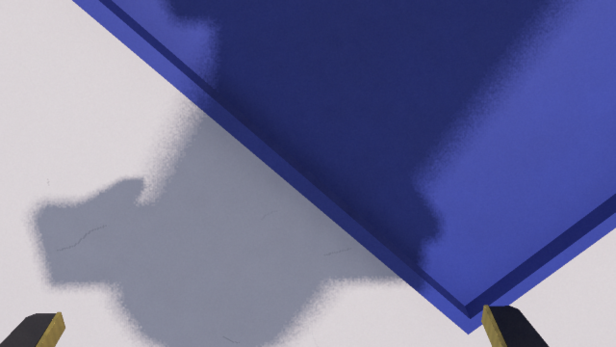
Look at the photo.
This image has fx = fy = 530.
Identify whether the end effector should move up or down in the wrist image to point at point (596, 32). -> up
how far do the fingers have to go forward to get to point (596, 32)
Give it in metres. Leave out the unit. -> 0.111
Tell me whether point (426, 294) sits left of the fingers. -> No.
